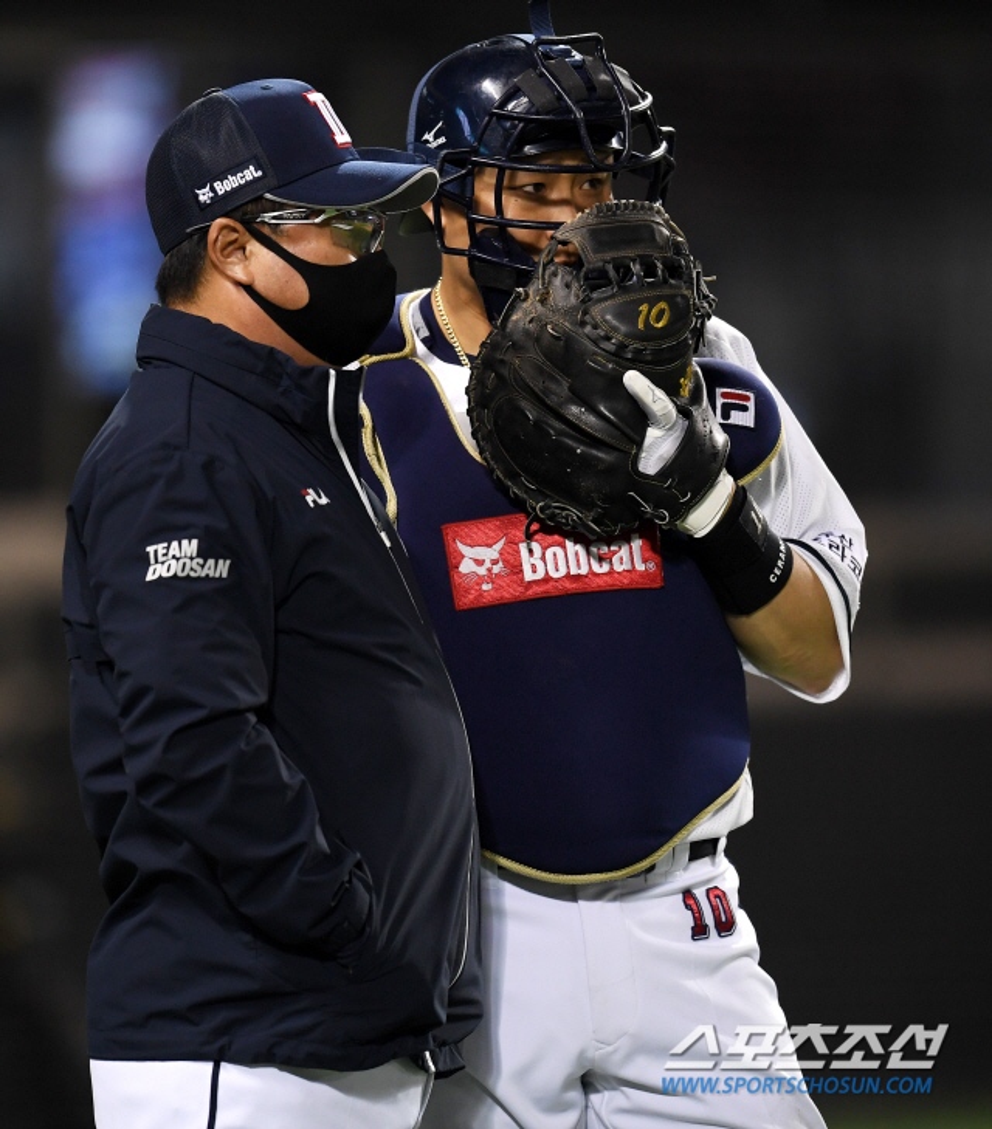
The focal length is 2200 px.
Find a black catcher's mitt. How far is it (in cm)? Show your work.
Pixel: (583, 370)
Edges: (577, 528), (626, 200)
Span in the image = √((626 − 577)² + (528 − 200)²) = 332 px
Real span ≈ 30.2 cm
Distance = focal length × real span / span in the image = 2200 × 30.2 / 332 = 200.1 cm
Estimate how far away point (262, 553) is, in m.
1.787
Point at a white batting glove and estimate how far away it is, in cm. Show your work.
Pixel: (668, 446)
Edges: (630, 369), (713, 525)
Span in the image = √((713 − 630)² + (525 − 369)²) = 177 px
Real span ≈ 16.1 cm
Distance = focal length × real span / span in the image = 2200 × 16.1 / 177 = 200.1 cm
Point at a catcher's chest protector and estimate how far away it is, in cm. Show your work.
Pixel: (569, 654)
Edges: (406, 324), (662, 849)
Span in the image = √((662 − 406)² + (849 − 324)²) = 584 px
Real span ≈ 54.6 cm
Distance = focal length × real span / span in the image = 2200 × 54.6 / 584 = 205.7 cm
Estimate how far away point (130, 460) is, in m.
1.779
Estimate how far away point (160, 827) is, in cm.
179.3
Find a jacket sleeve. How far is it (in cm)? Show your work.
Pixel: (214, 693)
Edges: (135, 460), (303, 948)
Span in the image = √((303 − 135)² + (948 − 460)²) = 516 px
Real span ≈ 41.0 cm
Distance = focal length × real span / span in the image = 2200 × 41.0 / 516 = 174.8 cm
